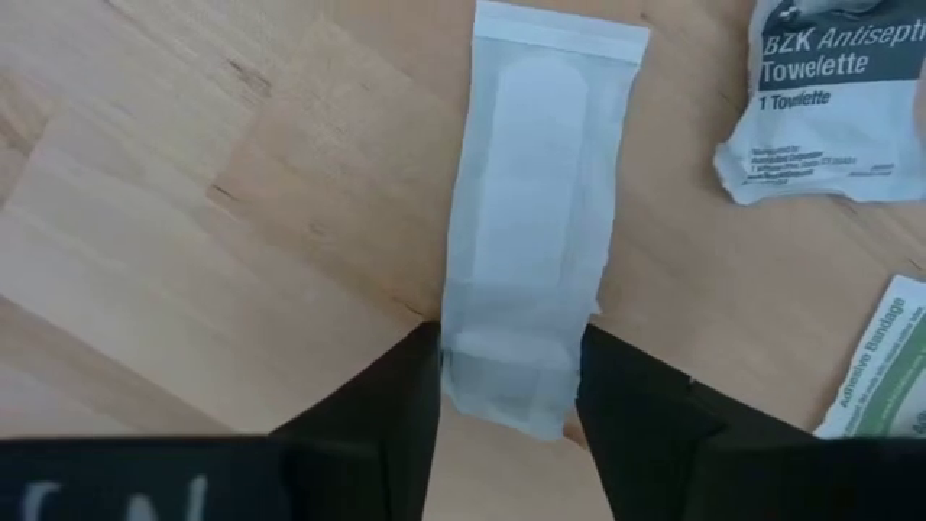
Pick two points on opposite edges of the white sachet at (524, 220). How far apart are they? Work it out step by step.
Real span ≈ 3.5 cm
Edges: (452, 208), (609, 236)
Apparent span = √((609 - 452)² + (236 - 208)²) = 159 px
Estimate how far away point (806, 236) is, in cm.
11.0
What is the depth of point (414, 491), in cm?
7.7
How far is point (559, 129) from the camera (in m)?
0.097
